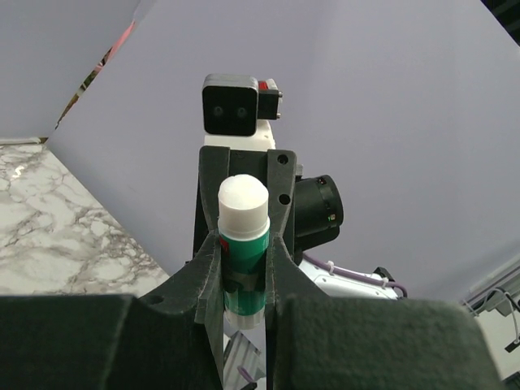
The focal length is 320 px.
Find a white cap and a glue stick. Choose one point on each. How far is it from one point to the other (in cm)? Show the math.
White cap: pixel (242, 194), depth ≈ 10.9 cm
Glue stick: pixel (244, 223), depth ≈ 11.1 cm
Offset across the image ≈ 1.0 cm
Depth offset = 11.1 - 10.9 = 0.2 cm
Total distance = sqrt(offset across the image^2 + depth offset^2) = sqrt(1.0^2 + 0.2^2) = 1.0 cm
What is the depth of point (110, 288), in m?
0.667
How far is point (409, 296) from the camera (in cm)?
79.8
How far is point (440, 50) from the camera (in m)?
0.666
